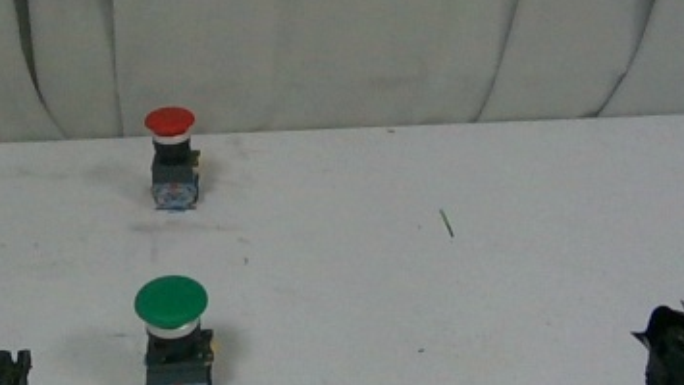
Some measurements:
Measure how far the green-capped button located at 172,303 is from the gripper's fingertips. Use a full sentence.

The distance from the fingertips to the green-capped button located at 172,303 is 31.1 centimeters.

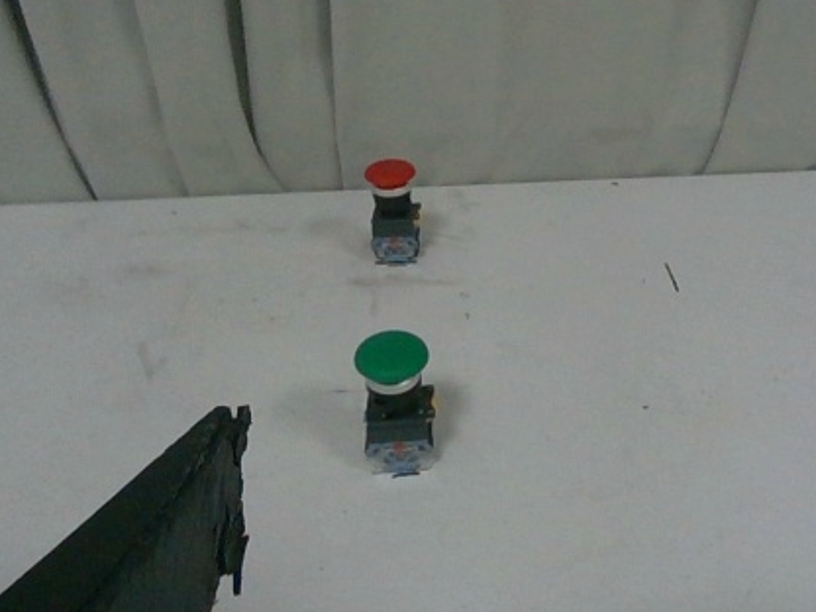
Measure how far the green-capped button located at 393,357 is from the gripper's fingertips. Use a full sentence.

The distance from the fingertips to the green-capped button located at 393,357 is 31.2 centimeters.

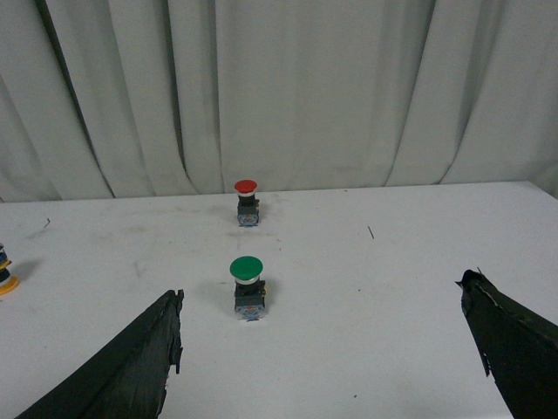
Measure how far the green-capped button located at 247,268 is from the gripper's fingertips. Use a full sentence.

The distance from the fingertips to the green-capped button located at 247,268 is 31.2 centimeters.

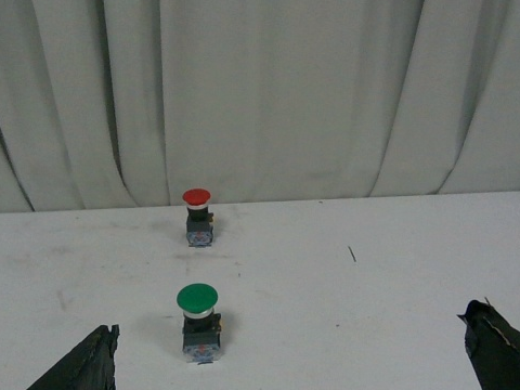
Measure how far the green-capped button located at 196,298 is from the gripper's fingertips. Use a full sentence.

The distance from the fingertips to the green-capped button located at 196,298 is 31.3 centimeters.

